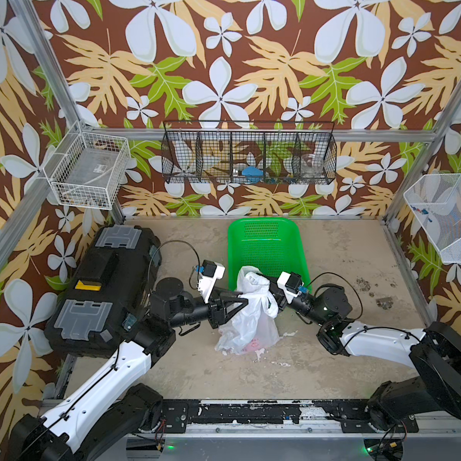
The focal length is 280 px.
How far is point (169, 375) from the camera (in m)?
0.829
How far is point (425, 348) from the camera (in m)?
0.463
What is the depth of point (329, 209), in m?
1.252
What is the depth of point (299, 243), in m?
1.030
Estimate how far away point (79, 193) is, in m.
0.788
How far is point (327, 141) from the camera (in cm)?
94.8
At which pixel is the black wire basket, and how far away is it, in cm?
(222, 152), 99.8 cm
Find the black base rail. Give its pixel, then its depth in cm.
(174, 416), 75.6 cm
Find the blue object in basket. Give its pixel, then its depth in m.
(251, 173), 0.964 m
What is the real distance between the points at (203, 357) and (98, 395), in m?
0.428
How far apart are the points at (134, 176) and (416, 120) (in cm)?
102.3
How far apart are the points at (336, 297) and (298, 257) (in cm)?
37.2
